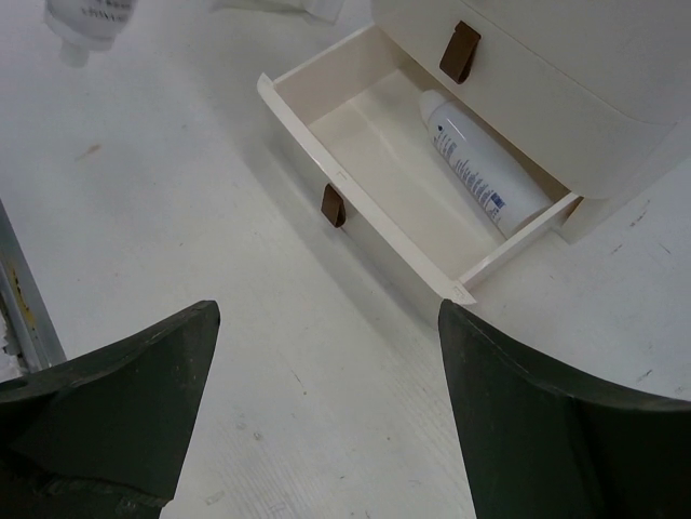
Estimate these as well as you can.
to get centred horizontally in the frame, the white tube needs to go left.
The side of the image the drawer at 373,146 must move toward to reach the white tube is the right.
